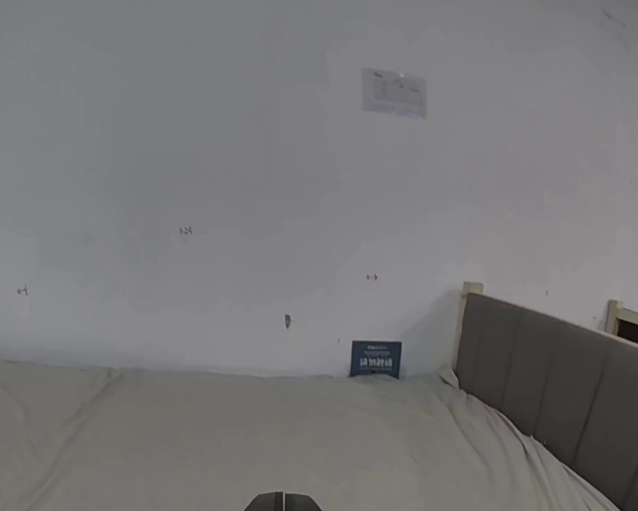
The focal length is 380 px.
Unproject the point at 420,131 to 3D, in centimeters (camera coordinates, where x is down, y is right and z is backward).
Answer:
(-44.0, 35.1, -126.0)

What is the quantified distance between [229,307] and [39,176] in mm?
848

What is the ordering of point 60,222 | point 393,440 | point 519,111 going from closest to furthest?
point 393,440 < point 60,222 < point 519,111

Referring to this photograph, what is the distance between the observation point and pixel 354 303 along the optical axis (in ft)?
4.075

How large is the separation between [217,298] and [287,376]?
35.5 centimetres

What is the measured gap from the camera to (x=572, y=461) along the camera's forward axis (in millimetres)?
560

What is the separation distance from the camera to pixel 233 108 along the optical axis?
3.857ft

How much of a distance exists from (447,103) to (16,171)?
1.562 m

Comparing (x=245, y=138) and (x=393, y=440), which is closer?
(x=393, y=440)

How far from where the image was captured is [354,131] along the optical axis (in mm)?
1229

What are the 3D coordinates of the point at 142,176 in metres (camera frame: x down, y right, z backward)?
(-0.281, -0.567, -1.142)

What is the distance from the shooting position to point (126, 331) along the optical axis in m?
1.140

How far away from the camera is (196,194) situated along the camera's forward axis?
3.830 ft

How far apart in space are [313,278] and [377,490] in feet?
2.452

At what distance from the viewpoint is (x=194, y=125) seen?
1.160 metres

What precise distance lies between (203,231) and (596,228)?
1.582m

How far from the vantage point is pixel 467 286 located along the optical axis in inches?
47.99

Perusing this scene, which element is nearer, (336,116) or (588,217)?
(336,116)

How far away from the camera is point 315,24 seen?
3.935 ft

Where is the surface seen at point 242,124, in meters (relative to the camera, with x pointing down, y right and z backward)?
(-0.434, -0.236, -1.182)

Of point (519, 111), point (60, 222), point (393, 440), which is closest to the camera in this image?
point (393, 440)

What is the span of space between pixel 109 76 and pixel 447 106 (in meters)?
1.180

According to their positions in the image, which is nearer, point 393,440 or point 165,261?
point 393,440
